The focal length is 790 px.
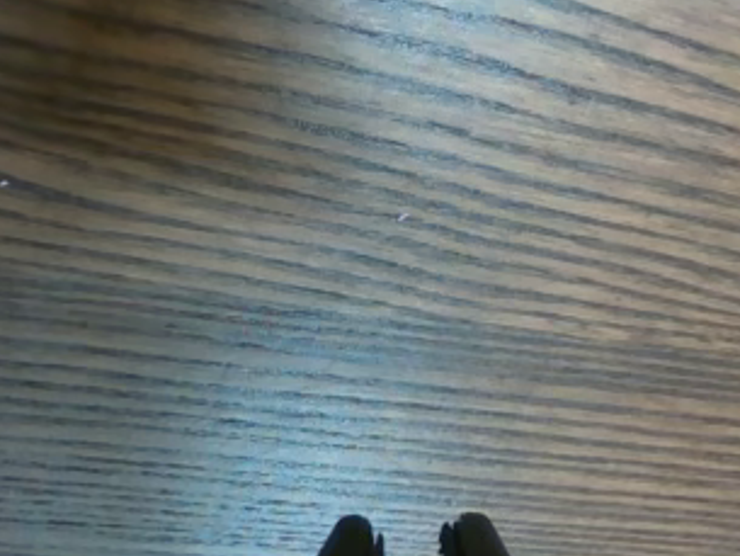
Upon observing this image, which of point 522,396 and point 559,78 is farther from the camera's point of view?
point 522,396

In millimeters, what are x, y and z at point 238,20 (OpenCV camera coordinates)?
(-19, -38, 116)

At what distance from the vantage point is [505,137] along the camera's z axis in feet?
0.421

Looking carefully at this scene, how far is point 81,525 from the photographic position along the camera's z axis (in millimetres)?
143

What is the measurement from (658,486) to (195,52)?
121 mm

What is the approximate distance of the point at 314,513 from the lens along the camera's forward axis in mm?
149

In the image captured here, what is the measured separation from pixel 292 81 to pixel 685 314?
8.3 cm

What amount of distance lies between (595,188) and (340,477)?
70 millimetres

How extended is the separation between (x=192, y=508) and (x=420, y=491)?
0.140 ft

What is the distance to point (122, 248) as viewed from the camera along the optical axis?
126 millimetres

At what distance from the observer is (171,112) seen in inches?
4.72

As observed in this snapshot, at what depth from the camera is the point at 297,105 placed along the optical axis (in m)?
0.122

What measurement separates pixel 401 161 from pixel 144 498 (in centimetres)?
7.6

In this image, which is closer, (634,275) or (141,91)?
(141,91)

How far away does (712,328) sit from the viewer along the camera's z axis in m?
0.147

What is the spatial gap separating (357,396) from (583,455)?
0.156 ft

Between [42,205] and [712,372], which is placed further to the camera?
[712,372]

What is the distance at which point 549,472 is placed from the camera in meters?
0.154

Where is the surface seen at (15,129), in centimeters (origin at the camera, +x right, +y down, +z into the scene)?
(-5.2, -2.2, 11.8)

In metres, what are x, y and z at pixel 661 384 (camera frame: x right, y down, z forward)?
(0.056, 0.021, 0.150)

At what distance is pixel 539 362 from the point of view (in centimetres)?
14.4
